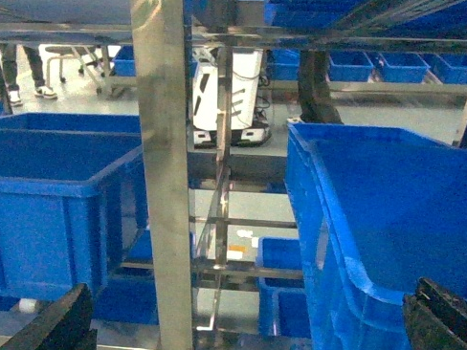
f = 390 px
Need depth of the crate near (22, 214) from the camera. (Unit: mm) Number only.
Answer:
468
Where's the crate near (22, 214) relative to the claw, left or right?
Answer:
left
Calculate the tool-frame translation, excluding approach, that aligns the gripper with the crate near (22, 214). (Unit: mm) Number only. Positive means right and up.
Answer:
[-244, -183]
